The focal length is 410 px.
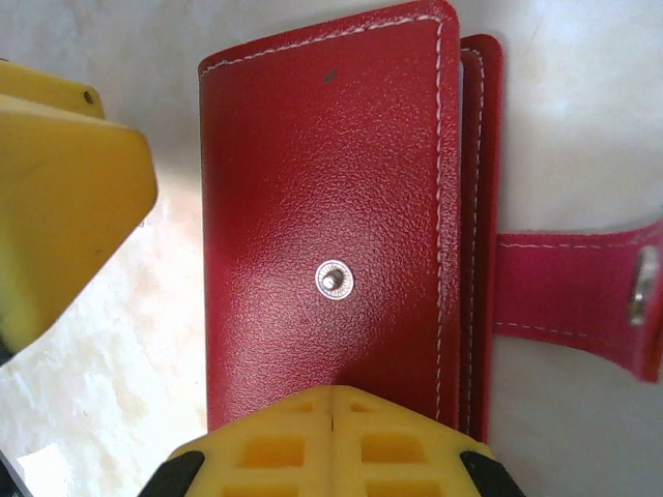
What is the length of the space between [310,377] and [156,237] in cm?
9.1

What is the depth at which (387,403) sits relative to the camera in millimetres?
80

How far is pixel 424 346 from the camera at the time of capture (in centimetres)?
7.9

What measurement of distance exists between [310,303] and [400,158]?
3.6cm

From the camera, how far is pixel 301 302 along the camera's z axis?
0.091m

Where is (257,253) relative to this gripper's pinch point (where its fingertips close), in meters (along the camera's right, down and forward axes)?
(-0.018, -0.035, 0.002)

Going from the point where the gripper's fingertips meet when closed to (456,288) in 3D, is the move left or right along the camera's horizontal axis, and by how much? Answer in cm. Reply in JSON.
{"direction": "right", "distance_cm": 2.3}

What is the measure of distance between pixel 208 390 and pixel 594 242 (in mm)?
100

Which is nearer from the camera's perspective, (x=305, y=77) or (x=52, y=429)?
(x=305, y=77)

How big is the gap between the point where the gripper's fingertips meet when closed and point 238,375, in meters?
0.026

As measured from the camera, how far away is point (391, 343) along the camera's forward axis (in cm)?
8.2

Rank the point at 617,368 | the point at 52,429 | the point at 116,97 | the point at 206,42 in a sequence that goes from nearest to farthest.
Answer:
1. the point at 617,368
2. the point at 206,42
3. the point at 116,97
4. the point at 52,429

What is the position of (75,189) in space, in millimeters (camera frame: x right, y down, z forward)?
(-40, -10, 62)

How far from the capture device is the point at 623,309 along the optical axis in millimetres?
73

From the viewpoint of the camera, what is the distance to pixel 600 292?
0.075 meters

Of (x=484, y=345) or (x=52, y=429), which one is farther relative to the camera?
(x=52, y=429)

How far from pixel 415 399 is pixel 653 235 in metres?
0.052

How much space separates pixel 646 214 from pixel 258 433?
0.079 m

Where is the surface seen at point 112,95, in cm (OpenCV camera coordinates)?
(-8.8, -6.3, 16.2)

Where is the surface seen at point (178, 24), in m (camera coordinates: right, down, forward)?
(-0.052, -0.078, 0.138)

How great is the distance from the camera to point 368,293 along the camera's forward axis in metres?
0.083

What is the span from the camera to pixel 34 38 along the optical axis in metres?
0.195

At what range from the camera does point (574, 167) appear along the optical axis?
78 millimetres

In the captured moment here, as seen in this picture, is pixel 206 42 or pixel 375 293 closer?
pixel 375 293

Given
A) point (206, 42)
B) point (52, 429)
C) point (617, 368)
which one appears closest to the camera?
point (617, 368)

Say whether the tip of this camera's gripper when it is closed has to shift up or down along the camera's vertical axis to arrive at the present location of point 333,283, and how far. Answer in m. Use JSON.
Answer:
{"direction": "up", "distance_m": 0.029}
